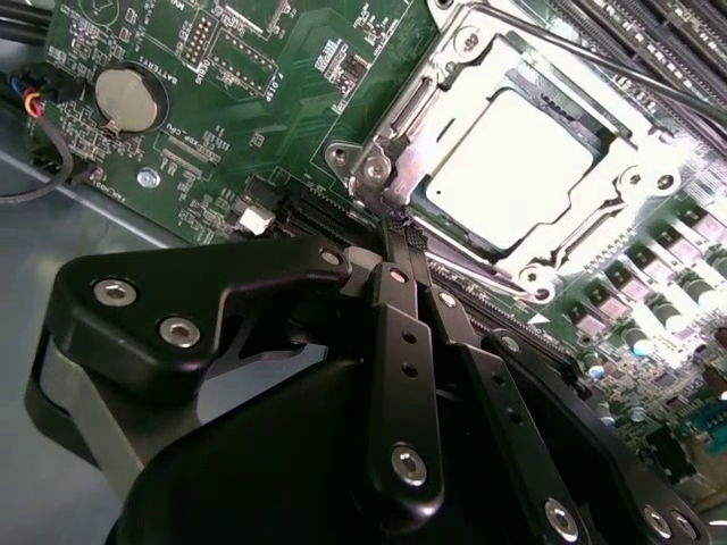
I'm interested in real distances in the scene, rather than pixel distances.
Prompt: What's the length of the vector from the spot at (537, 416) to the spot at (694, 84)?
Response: Approximately 110 mm.

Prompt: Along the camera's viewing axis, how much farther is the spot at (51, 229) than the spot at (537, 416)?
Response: My estimate is 47 mm.

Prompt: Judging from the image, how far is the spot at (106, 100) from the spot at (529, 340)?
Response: It's about 177 mm.

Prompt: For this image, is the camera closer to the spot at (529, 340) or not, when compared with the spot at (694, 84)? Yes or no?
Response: No.

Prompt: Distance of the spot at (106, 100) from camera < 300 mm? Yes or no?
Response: Yes.

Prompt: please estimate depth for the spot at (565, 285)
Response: Around 172 mm.

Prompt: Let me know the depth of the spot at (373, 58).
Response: Close to 136 mm.

